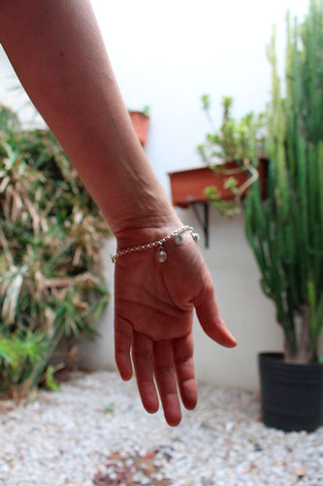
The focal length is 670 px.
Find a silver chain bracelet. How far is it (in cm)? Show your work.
Pixel: (159, 244)
Edges: (111, 259), (198, 233)
Span in the image = sqrt((198 - 111)**2 + (259 - 233)**2) = 91 px
Physical span ~ 7.3 cm
Depth = focal length * physical span / span in the image = 670 * 7.3 / 91 = 53.7 cm
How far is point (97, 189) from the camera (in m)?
0.52
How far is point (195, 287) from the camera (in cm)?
54.2
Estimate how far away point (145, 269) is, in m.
0.55
